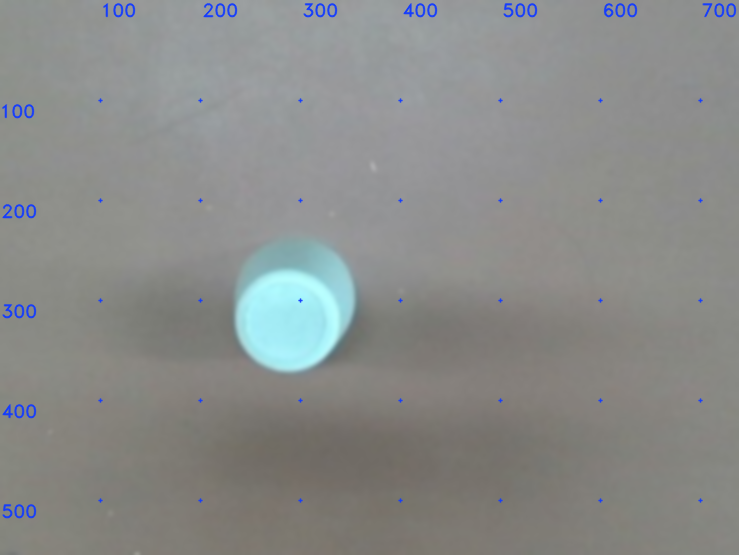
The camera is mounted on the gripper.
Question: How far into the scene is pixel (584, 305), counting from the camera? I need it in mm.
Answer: 550 millimetres.

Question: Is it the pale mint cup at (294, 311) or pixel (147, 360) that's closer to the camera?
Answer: The pale mint cup at (294, 311).

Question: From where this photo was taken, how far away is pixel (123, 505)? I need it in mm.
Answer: 559 millimetres.

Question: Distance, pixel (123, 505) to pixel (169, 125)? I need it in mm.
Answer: 249 millimetres.

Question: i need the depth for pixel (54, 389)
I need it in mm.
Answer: 547 millimetres.

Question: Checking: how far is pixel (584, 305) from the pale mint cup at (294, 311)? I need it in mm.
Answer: 199 millimetres.

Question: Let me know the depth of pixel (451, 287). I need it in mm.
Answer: 546 millimetres.

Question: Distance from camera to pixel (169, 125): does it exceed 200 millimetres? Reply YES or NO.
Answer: YES.

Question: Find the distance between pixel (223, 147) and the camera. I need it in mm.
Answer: 528 millimetres.

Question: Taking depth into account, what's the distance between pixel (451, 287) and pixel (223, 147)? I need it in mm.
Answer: 167 millimetres.

